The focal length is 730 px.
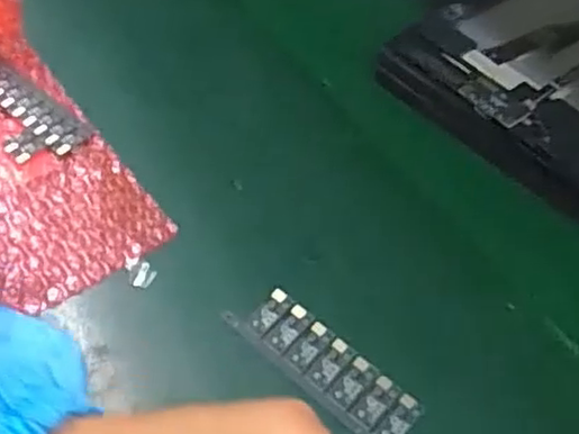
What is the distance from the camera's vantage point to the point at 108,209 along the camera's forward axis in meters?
0.373

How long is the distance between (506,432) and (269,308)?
115 millimetres

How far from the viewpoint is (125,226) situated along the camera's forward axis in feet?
1.203

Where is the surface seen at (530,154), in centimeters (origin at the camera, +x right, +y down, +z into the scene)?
(13.0, -3.6, 41.5)

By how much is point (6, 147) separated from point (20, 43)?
8.7 centimetres

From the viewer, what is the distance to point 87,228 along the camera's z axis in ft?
1.198

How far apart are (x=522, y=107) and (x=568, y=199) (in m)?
0.056

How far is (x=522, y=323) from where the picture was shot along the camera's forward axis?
37.9 centimetres

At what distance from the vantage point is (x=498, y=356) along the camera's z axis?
1.214ft

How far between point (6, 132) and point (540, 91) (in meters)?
0.301

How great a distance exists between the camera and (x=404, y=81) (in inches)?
17.26

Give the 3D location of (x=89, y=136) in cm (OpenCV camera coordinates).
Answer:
(-11.2, -4.5, 39.7)

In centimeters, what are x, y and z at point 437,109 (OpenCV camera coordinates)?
(8.4, -6.3, 42.7)

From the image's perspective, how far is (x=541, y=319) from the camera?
1.245 ft

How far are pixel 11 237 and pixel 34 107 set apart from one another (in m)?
0.085

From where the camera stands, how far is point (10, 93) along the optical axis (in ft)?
1.332

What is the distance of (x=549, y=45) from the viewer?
45.6 centimetres

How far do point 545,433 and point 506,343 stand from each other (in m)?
0.048
